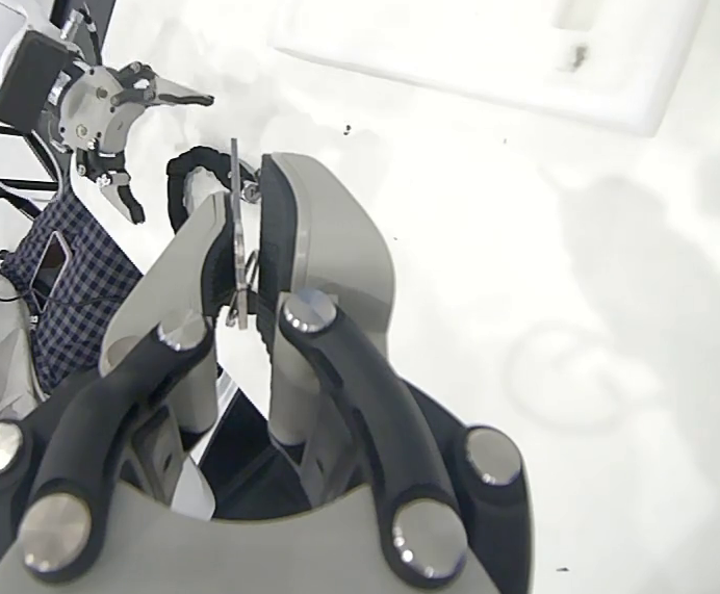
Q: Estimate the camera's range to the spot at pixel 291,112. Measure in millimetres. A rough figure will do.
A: Maybe 463 mm.
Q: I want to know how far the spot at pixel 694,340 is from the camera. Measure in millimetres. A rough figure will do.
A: Roughly 328 mm.
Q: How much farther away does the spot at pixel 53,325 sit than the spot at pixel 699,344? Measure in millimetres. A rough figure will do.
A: Depth difference is 461 mm.
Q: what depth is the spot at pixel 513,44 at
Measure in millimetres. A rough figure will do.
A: Somewhere near 322 mm.
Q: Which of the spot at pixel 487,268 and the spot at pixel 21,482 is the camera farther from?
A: The spot at pixel 487,268 is the more distant one.
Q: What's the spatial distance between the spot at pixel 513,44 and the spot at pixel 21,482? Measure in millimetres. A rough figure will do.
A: I get 352 mm.
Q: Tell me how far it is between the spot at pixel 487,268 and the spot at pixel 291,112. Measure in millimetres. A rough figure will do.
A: Looks like 234 mm.
